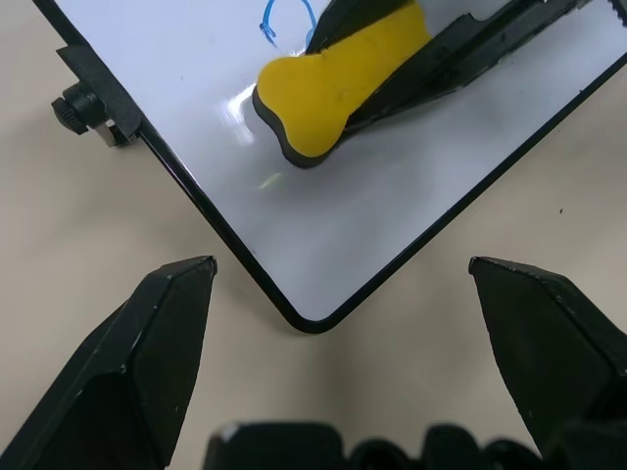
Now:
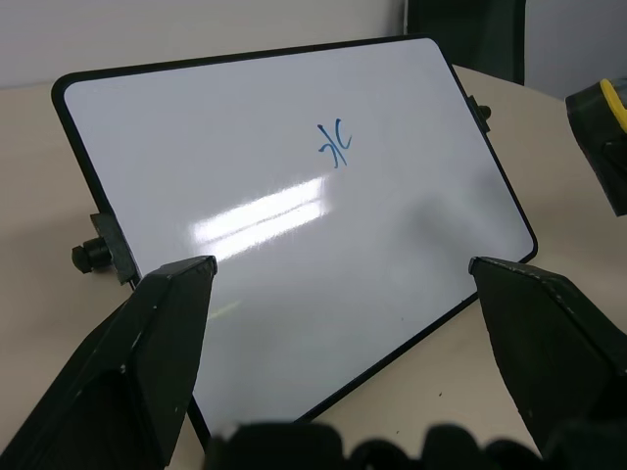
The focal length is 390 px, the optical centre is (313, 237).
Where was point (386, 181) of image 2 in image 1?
out of view
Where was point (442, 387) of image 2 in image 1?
[558, 205]
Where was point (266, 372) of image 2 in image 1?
[335, 219]
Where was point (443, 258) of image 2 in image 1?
[548, 36]
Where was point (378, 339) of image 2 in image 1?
[469, 159]
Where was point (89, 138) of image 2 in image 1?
out of view
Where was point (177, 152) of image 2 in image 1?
out of view
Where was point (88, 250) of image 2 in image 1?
[72, 101]
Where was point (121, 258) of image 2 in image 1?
[118, 105]
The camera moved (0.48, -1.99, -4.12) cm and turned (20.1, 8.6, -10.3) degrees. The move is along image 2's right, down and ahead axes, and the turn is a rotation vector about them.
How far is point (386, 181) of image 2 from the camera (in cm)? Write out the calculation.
In image 1: out of view, so can't triangulate
Depth ≈ 24.8 cm
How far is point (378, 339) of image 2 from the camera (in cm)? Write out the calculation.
In image 1: (469, 159)
Lens distortion: small
With the camera's turn undone = (469, 159) rotated by (-20.1, -8.6, 10.3) degrees = (403, 320)
Disparity in x = 403 − 378 = 25 px
Pixels from centre = 403 − 313 = 90 px
Depth = (focal length × move right − pixels from centre × move ahead) ÷ disparity = (390 × 0.48 − 90 × (-4.12)) ÷ 25 = (187.2 − (-370.8)) ÷ 25 = 558 ÷ 25 = 22.3 cm
